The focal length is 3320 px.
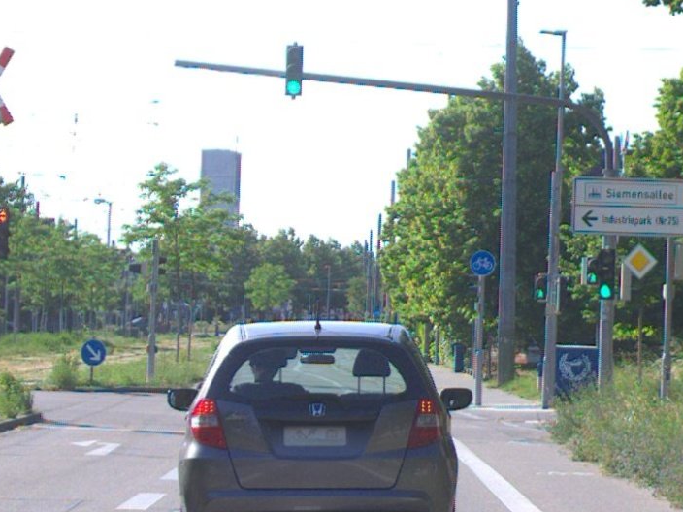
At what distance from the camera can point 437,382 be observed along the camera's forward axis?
19112 mm

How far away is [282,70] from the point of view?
174 ft

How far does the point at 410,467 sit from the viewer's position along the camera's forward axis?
18955 mm

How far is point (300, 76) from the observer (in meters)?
53.2

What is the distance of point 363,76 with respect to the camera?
53.2 meters

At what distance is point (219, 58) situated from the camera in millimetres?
53076

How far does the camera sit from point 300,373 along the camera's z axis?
20.8 meters

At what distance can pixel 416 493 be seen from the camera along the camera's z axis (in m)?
18.9

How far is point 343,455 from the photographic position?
19.0 meters
